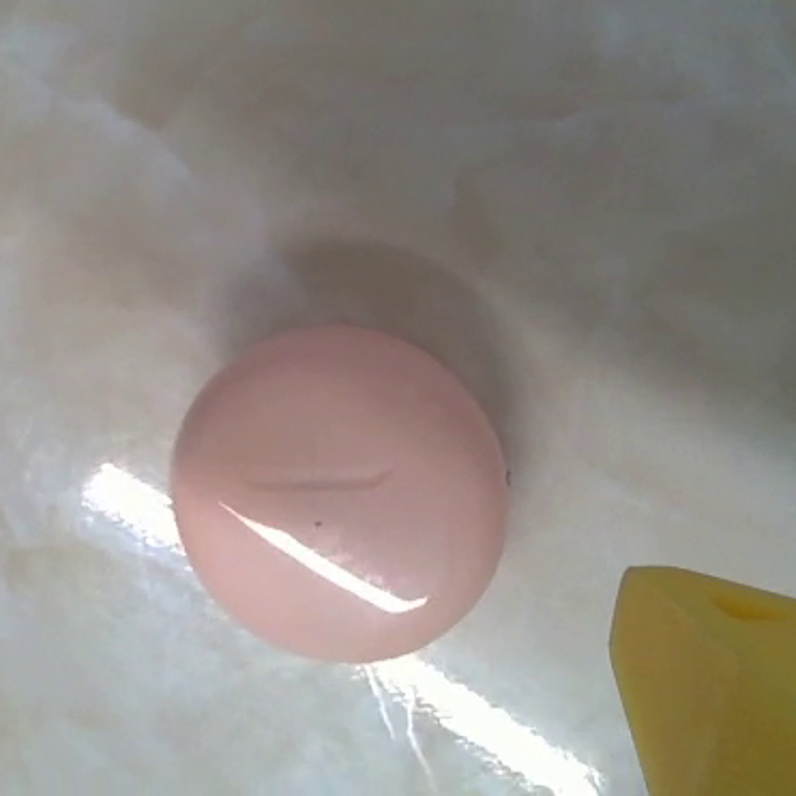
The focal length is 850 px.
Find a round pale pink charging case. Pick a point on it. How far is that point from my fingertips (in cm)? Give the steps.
Where the fingertips would meet: at (285, 608), depth ~ 9.3 cm
Round pale pink charging case: at (344, 479), depth ~ 11.6 cm
Ahead = object depth - fingertip depth = 11.6 - 9.3 = 2.3 cm
Right of the fingertips ~ 0.8 cm
Down from the fingertips ~ -0.9 cm
Distance = sqrt(ahead**2 + right**2 + down**2) = sqrt(2.3**2 + 0.8**2 + (-0.9)**2) = 2.6 cm
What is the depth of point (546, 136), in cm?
12.1
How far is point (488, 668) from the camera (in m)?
0.134
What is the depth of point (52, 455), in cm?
14.9
